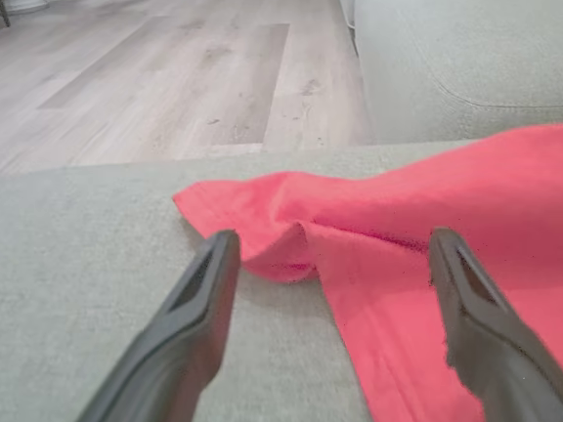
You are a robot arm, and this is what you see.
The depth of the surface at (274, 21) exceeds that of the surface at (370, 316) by 2008 millimeters.
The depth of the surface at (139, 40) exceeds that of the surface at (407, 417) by 1936 millimeters.
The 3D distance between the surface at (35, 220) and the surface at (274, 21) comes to 2086 millimeters.
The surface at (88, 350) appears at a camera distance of 201 millimeters.
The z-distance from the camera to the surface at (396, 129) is 683 millimeters.
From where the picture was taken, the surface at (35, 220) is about 300 millimeters away.
